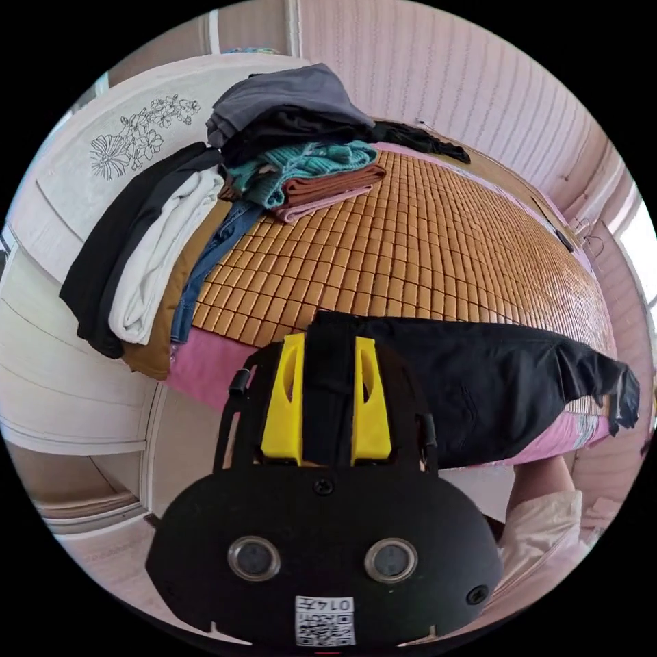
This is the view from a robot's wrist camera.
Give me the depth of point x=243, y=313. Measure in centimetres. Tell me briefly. Approximately 31.7 cm.
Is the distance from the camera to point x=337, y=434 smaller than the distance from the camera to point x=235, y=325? yes
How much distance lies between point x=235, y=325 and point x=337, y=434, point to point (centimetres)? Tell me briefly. Roughly 24.0 cm in a straight line.
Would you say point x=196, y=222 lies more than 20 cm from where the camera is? yes
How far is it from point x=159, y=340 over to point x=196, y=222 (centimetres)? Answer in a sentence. That's roughly 21.6 cm.
